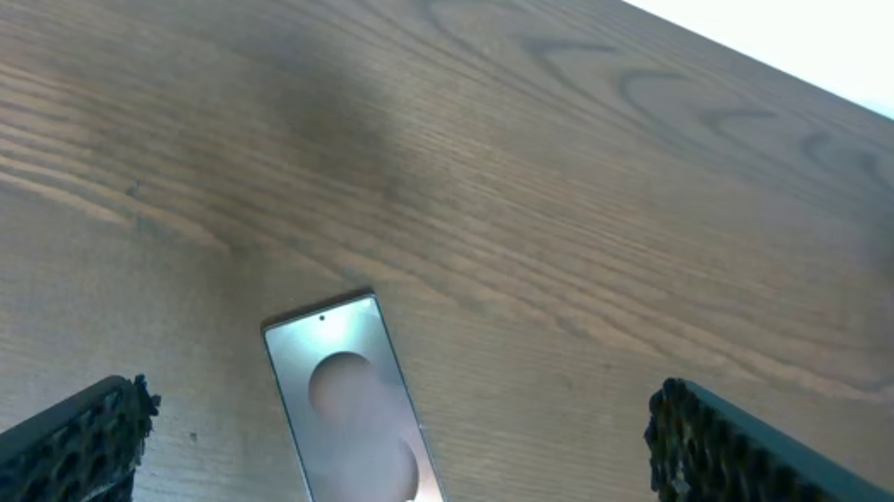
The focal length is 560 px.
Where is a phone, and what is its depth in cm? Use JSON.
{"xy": [369, 472], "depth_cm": 33.5}
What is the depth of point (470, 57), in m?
0.471
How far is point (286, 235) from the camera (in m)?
0.369
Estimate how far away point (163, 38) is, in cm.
38.4
